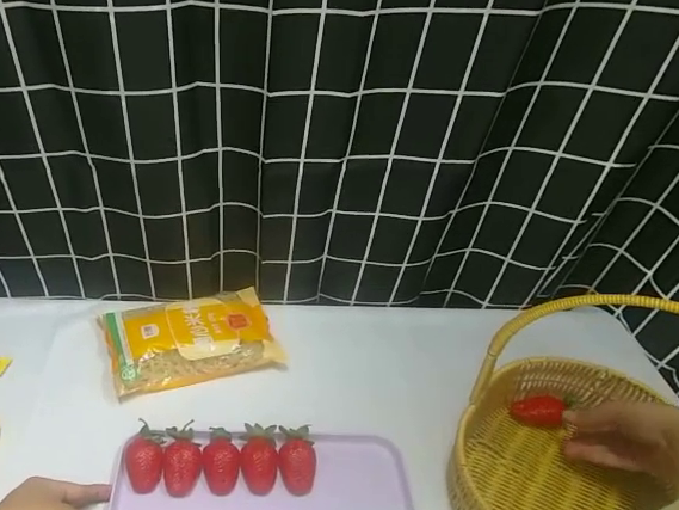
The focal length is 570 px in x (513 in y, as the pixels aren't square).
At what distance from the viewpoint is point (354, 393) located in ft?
2.245

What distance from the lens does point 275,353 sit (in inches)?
27.63

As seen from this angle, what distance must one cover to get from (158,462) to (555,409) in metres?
0.449

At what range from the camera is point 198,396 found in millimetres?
638

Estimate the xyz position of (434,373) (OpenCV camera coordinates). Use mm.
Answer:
(116, 164, 730)

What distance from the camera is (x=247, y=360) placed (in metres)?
0.687

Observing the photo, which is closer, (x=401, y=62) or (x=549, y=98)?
(x=401, y=62)

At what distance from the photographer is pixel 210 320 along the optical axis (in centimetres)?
70.7

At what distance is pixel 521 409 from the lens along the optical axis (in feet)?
2.258

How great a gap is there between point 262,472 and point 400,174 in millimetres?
395

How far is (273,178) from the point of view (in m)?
0.654

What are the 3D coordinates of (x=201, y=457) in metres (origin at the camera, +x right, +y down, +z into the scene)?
(-0.141, 0.232, 0.560)

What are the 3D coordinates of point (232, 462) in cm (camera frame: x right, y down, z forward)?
(-10.9, 23.7, 56.4)

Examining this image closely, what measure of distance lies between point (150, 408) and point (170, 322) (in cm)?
12.7

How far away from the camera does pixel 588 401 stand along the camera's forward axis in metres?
0.691

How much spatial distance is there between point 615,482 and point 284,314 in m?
0.423

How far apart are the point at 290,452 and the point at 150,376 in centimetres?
19.6

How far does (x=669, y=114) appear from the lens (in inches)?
27.27

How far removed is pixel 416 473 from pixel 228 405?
21.6 centimetres
